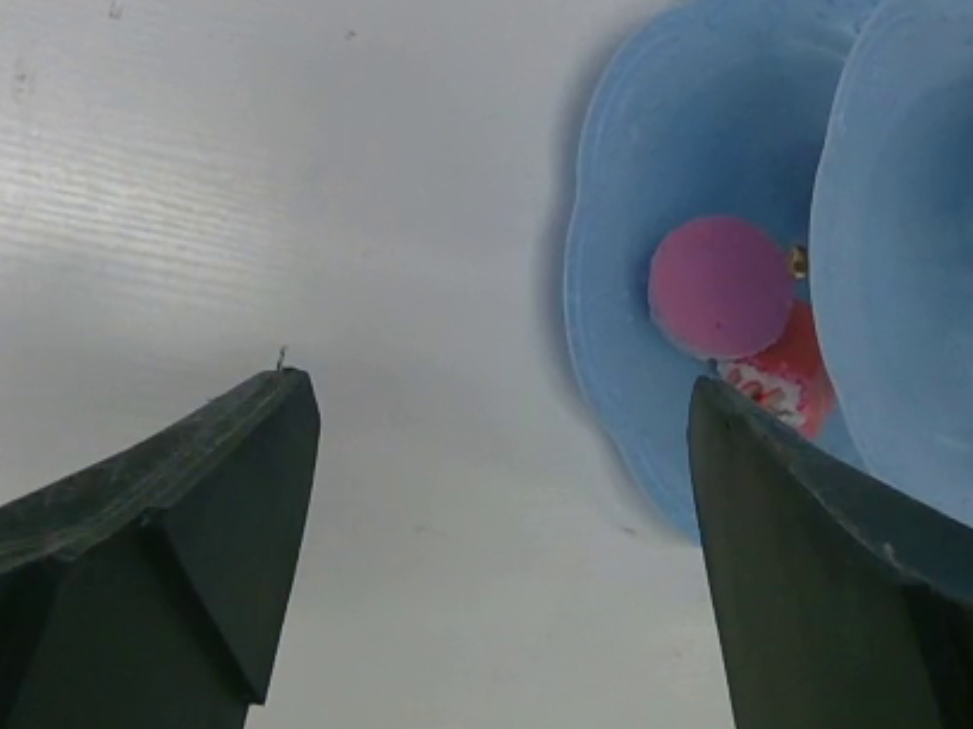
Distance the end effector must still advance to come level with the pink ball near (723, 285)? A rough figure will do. 14 cm
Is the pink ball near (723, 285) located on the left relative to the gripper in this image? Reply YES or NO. NO
